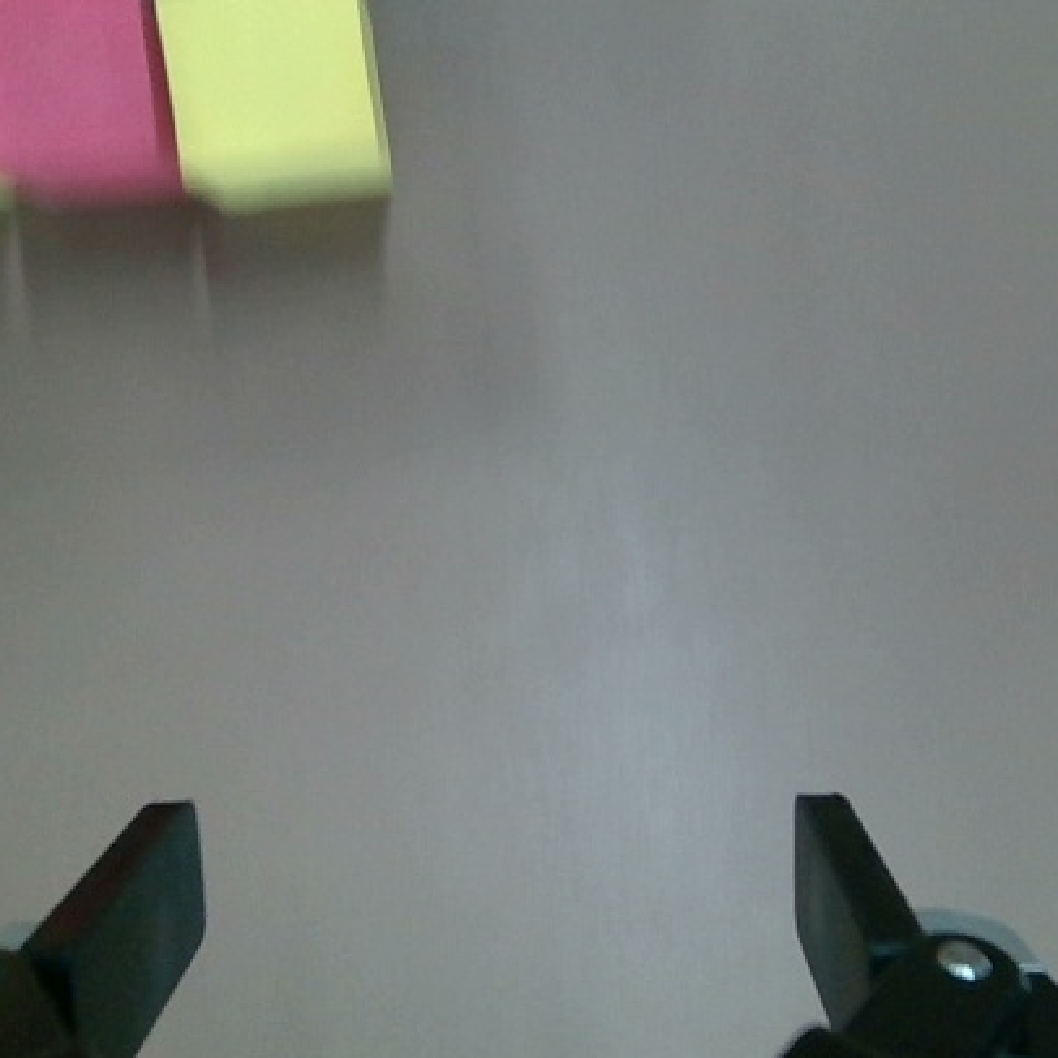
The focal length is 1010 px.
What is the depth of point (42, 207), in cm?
37.4
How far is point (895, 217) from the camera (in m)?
0.40
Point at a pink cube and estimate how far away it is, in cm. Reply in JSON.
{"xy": [58, 71], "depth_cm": 31.8}
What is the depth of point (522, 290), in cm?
39.0
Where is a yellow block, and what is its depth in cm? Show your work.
Position in the image: (267, 45)
Endpoints: (173, 97), (374, 67)
Apparent span = √((374 - 173)² + (97 - 67)²) = 203 px
Real span ≈ 6.4 cm
Distance = focal length · real span / apparent span = 1010 · 6.4 / 203 = 31.8 cm
